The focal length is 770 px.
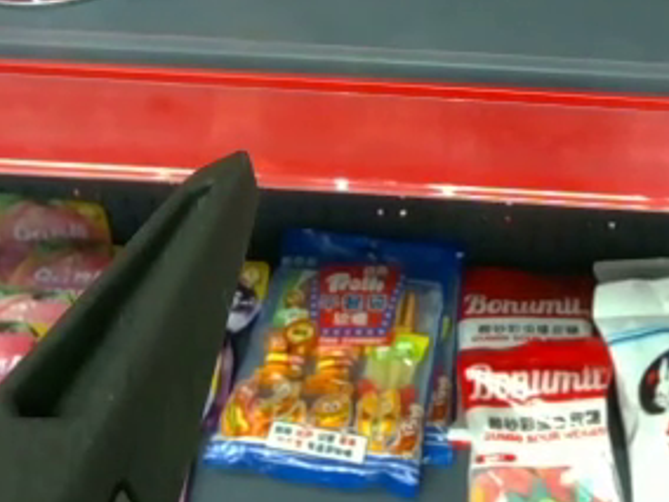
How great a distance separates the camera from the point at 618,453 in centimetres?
56.6

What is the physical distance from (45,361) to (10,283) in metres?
0.709

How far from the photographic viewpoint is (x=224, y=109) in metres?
0.275

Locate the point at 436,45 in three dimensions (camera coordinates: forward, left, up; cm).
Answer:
(27.0, -3.6, 7.3)

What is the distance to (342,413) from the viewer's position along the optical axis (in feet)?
1.961

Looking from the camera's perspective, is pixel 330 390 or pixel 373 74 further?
pixel 330 390

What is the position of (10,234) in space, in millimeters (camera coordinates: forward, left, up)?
(768, 285, 16)

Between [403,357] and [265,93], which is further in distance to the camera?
[403,357]

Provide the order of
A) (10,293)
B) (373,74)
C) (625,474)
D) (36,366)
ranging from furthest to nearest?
(10,293) → (625,474) → (373,74) → (36,366)

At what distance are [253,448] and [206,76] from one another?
381mm

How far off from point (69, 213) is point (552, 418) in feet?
1.530

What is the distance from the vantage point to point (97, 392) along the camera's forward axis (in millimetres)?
89

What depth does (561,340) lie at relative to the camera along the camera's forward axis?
1.984 feet

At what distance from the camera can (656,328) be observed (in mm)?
589

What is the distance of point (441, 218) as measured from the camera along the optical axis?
0.691 meters

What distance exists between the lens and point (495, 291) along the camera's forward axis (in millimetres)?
664

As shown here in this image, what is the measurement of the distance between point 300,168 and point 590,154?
0.326ft

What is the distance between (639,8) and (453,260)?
0.409 meters

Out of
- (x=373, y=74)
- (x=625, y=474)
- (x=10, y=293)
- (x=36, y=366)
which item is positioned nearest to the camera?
(x=36, y=366)

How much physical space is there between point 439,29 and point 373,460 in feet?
1.228

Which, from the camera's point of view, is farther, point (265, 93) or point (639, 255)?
point (639, 255)

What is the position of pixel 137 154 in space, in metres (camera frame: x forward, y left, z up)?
(0.290, 0.067, 0.034)

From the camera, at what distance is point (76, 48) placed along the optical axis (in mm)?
290
